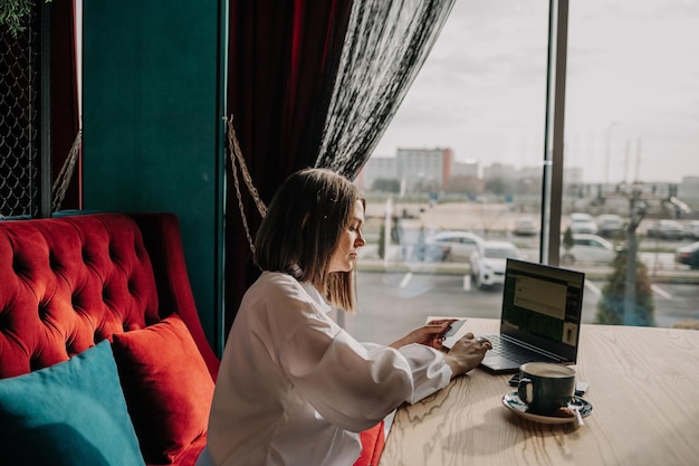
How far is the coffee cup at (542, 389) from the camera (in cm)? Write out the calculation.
Edge pixels: (517, 389), (574, 389)
Physical size ≈ 9.8 cm
Apparent size = 574 - 517 = 57 px
Focal length ≈ 650 px
Distance from the camera = focal length × physical size / apparent size = 650 × 9.8 / 57 = 111.8 cm
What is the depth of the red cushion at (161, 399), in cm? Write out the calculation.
Edge pixels: (147, 325), (192, 465)
Physical size ≈ 38.6 cm
Apparent size = √((192 - 147)² + (465 - 325)²) = 147 px
Distance from the camera = focal length × physical size / apparent size = 650 × 38.6 / 147 = 170.7 cm
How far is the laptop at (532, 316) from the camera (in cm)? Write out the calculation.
Edge pixels: (512, 258), (512, 373)
Physical size ≈ 29.2 cm
Apparent size = 373 - 258 = 115 px
Distance from the camera = focal length × physical size / apparent size = 650 × 29.2 / 115 = 165.0 cm
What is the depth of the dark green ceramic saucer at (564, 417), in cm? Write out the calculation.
Edge pixels: (501, 402), (592, 409)
Physical size ≈ 16.3 cm
Apparent size = √((592 - 501)² + (409 - 402)²) = 91 px
Distance from the camera = focal length × physical size / apparent size = 650 × 16.3 / 91 = 116.4 cm
